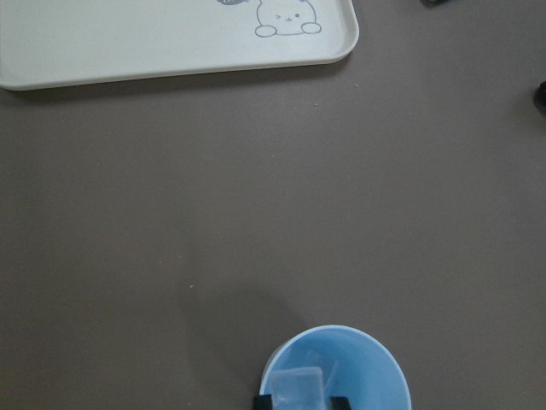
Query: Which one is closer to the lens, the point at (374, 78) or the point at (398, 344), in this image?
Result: the point at (398, 344)
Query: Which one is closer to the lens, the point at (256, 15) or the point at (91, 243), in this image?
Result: the point at (91, 243)
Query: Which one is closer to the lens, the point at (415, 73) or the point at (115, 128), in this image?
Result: the point at (115, 128)
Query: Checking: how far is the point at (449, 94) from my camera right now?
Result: about 35.5 centimetres
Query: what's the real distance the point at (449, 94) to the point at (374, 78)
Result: about 7.0 centimetres
